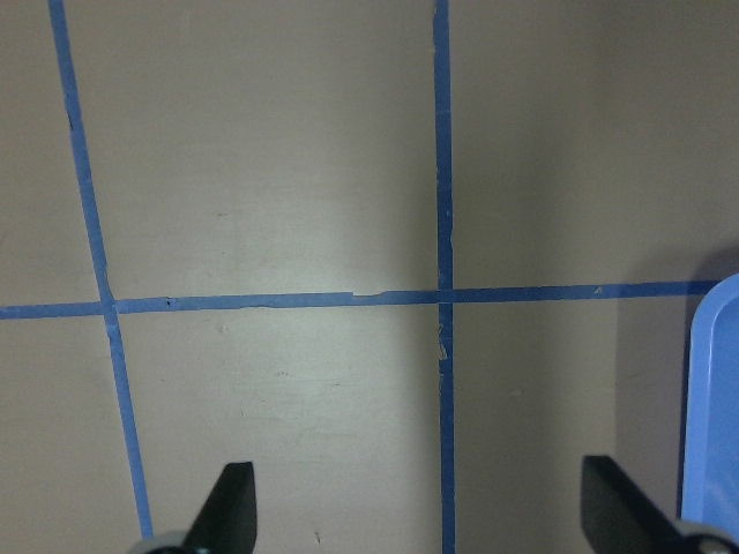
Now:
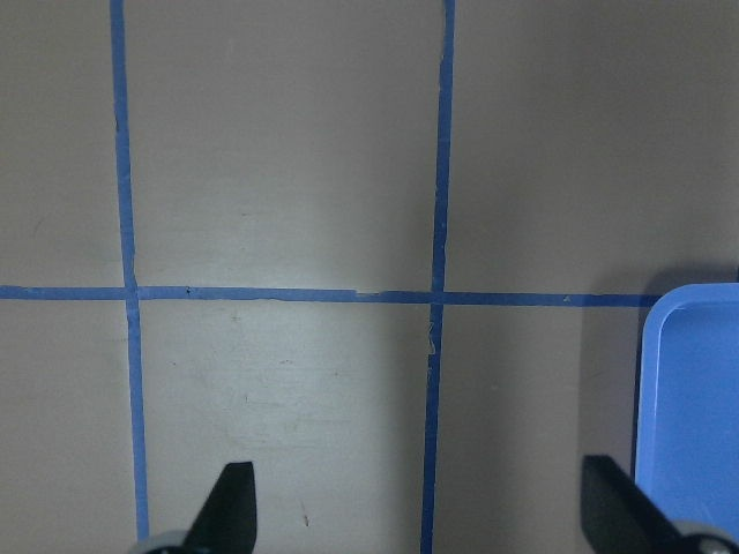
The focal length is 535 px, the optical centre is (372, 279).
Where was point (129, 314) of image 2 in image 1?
[109, 330]
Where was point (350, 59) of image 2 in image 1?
[325, 23]
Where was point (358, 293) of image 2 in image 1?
[355, 296]
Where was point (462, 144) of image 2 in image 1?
[465, 116]
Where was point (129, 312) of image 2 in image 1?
[109, 327]
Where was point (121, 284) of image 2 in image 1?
[97, 298]
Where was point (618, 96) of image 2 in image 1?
[657, 41]
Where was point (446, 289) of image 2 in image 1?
[455, 286]
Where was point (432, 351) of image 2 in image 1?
[443, 356]
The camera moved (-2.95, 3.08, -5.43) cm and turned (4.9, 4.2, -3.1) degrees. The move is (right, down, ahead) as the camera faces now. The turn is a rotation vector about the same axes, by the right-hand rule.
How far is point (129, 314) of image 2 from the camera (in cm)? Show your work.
In image 1: (109, 330)
Lens distortion: small
Without the rotation = (109, 330) rotated by (-4.9, -4.2, 3.1) degrees = (51, 363)
Disparity in x = 51 - 129 = -78 px
Pixels from centre = 51 - 372 = -321 px
Depth = (focal length * move right - pixels from centre * move ahead) / disparity = (535 * (-2.95) - (-321) * (-5.43)) / (-78) = (-1578.25 - 1743.03) / (-78) = -3321.28 / (-78) = 42.6 cm
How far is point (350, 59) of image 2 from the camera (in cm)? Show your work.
In image 1: (325, 23)
Lens distortion: small
Without the rotation = (325, 23) rotated by (-4.9, -4.2, 3.1) degrees = (300, 72)
Disparity in x = 300 - 350 = -50 px
Pixels from centre = 300 - 372 = -72 px
Depth = (focal length * move right - pixels from centre * move ahead) / disparity = (535 * (-2.95) - (-72) * (-5.43)) / (-50) = (-1578.25 - 390.96) / (-50) = -1969.21 / (-50) = 39.4 cm
